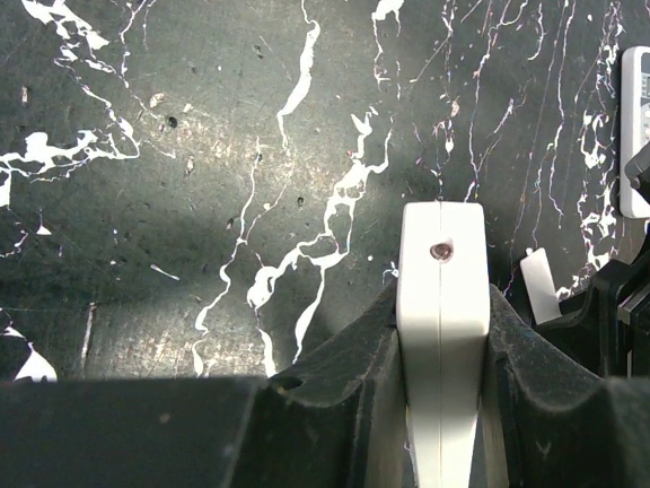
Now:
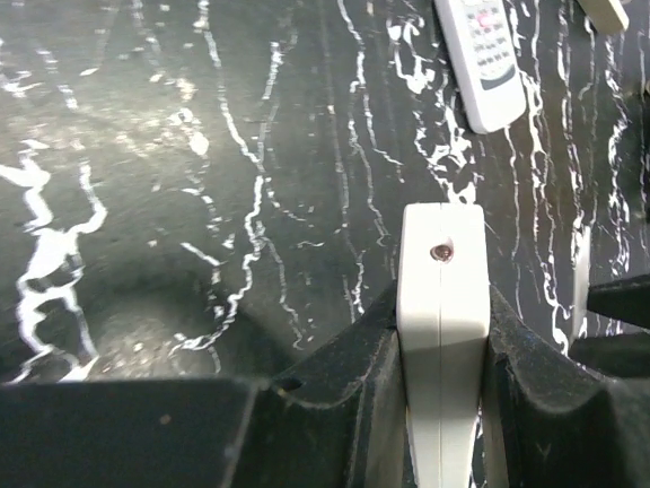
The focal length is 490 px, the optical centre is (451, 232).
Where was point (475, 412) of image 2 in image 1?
moved
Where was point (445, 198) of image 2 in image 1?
[585, 255]
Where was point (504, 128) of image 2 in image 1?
[646, 219]
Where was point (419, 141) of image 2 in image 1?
[580, 203]
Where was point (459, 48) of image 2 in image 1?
[631, 145]
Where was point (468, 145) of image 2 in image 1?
[614, 222]
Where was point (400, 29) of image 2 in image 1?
[591, 119]
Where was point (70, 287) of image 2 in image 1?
[354, 201]
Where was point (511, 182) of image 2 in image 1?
hidden
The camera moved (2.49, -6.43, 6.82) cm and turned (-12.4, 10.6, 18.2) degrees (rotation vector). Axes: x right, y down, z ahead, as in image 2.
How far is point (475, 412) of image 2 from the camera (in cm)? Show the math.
Same point in image 1: it moved, so can't triangulate
Depth by eye ≈ 13.0 cm
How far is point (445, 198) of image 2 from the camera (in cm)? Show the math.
Same point in image 1: (585, 255)
Lens distortion: small
With the camera's turn undone = (585, 255) rotated by (12.4, -10.6, -18.2) degrees = (478, 122)
Disparity in y = 122 - 198 = -76 px
Pixels from centre = 122 - 232 = -110 px
Depth = (focal length × move down - pixels from centre × move ahead) / disparity = (490 × (-6.43) - (-110) × 6.82) / (-76) = (-3150.7 - (-750.2)) / (-76) = -2400.5 / (-76) = 31.6 cm
